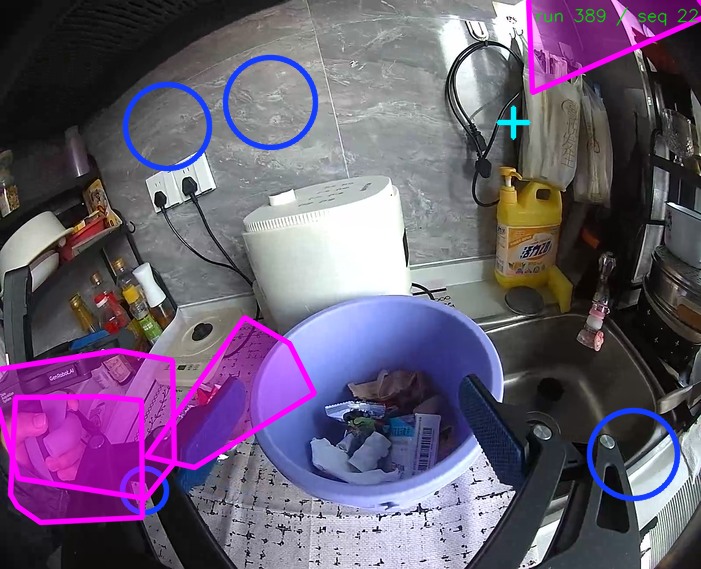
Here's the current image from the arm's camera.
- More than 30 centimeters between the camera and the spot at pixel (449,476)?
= no
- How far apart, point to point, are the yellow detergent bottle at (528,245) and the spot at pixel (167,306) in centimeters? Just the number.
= 80.8
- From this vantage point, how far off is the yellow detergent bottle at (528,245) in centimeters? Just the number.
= 41.2
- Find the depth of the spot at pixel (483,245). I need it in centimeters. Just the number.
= 50.6
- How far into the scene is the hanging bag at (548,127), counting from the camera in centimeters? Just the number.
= 29.3
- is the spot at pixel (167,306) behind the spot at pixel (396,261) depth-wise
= yes
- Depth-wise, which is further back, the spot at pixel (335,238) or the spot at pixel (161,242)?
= spot at pixel (161,242)
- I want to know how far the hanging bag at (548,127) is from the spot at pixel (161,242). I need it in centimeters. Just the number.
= 83.2
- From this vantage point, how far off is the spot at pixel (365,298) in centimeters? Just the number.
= 27.2
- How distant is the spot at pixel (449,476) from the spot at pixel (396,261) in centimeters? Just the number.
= 23.9
